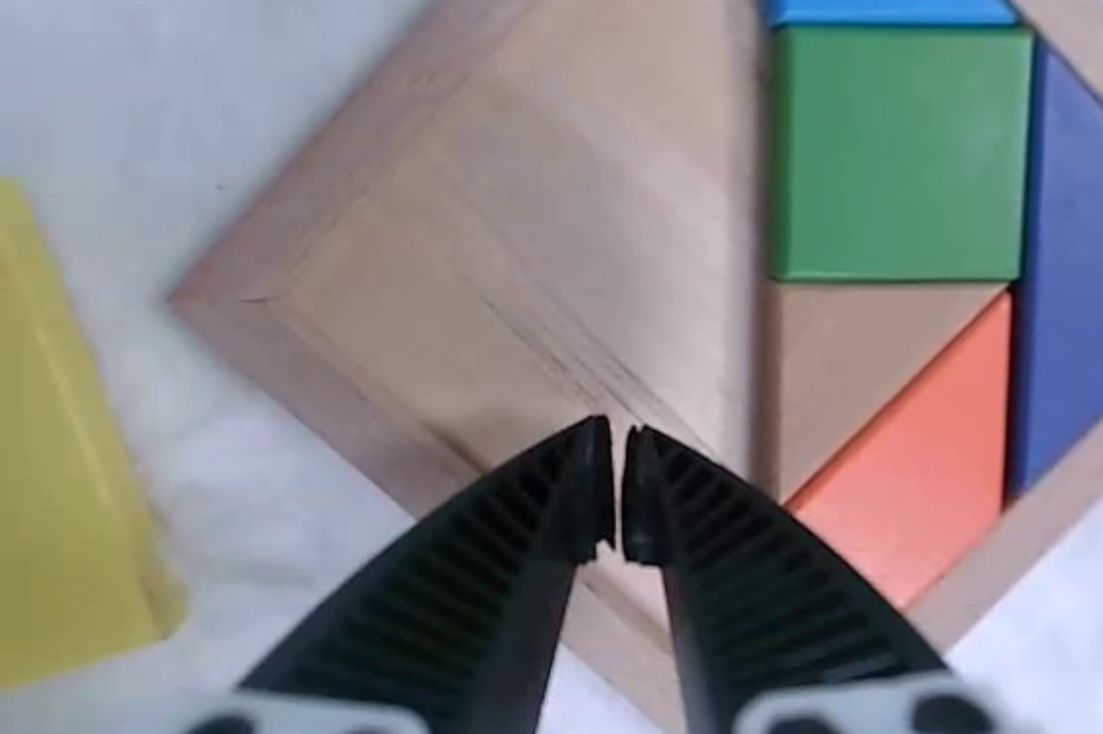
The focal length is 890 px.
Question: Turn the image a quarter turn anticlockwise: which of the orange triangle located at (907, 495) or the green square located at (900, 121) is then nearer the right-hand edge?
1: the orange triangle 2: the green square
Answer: 1

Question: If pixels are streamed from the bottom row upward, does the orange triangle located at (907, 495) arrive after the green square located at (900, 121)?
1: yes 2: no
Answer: 2

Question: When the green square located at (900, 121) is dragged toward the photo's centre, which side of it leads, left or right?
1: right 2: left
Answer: 2

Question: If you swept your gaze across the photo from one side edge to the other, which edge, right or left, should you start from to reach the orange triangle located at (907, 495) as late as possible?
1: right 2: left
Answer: 2

